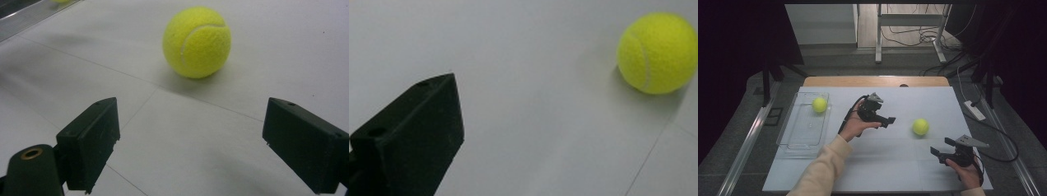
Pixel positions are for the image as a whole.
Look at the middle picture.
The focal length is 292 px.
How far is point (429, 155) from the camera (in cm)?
7.8
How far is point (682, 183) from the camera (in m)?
0.225
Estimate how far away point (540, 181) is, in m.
0.207
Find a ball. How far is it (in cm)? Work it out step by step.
Position in the image: (658, 53)
Edges: (658, 12), (658, 94)
Apparent size = 94 - 12 = 82 px
True size: about 6.4 cm
Distance = focal length * true size / apparent size = 292 * 6.4 / 82 = 22.8 cm
